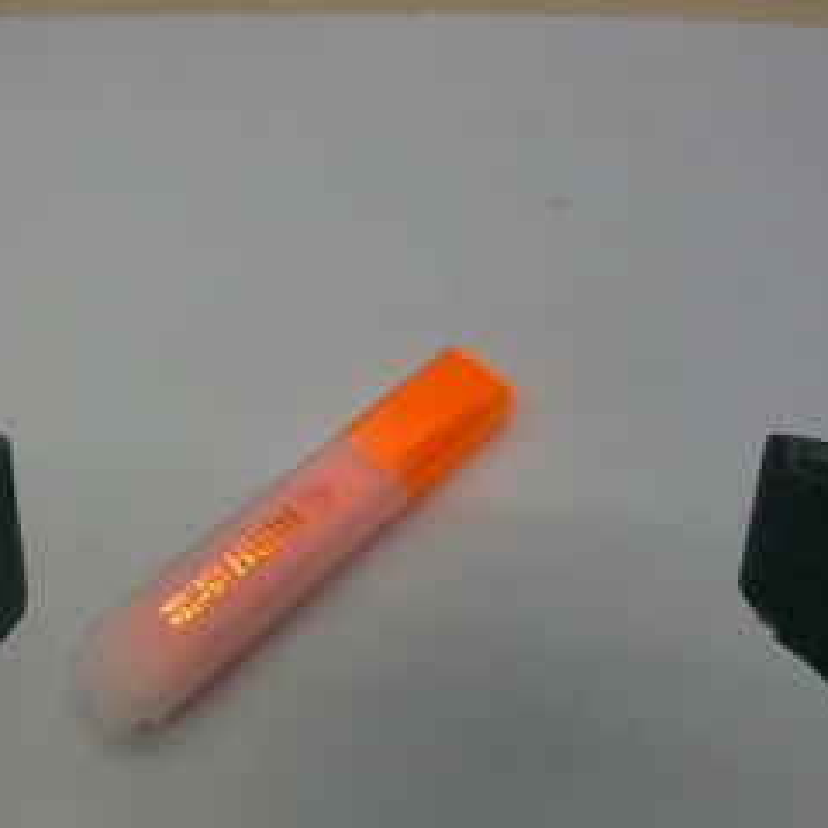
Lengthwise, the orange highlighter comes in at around 5 in.
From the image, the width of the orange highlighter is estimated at 1 in.
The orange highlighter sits 7 in from the camera.
